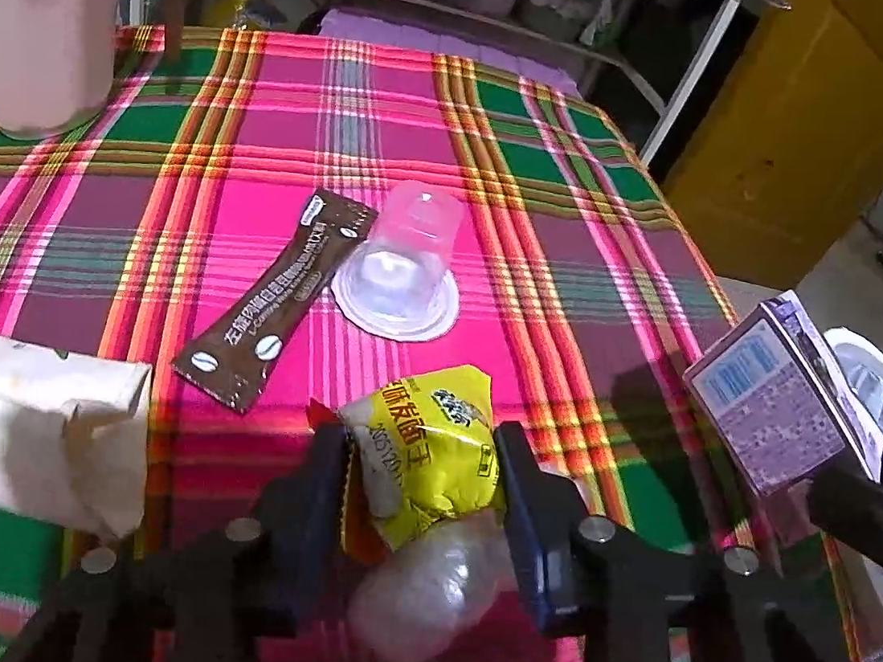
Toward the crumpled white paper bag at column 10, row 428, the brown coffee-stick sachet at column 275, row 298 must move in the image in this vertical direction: down.
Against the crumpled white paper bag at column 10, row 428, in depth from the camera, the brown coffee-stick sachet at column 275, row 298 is farther.
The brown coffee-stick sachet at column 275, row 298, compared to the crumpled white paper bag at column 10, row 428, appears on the right side in the image.
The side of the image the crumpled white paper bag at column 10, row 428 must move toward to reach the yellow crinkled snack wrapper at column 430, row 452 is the right.
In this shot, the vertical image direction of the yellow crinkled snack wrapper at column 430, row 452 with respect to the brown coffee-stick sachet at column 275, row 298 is down.
